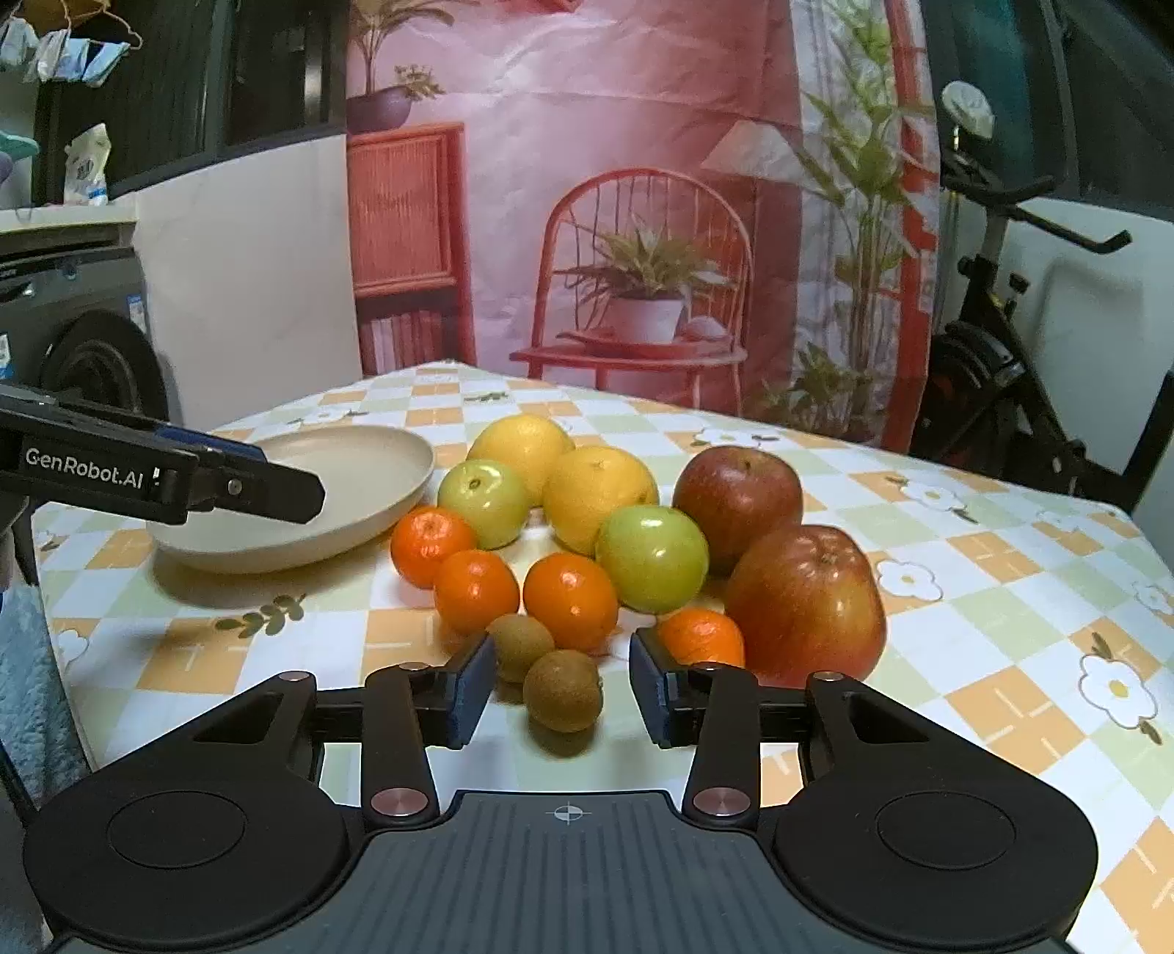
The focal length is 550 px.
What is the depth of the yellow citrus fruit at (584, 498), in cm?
27.5
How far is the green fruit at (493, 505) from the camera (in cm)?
29.0
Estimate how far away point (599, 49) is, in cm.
71.4
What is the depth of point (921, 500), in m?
0.34
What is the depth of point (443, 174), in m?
0.79
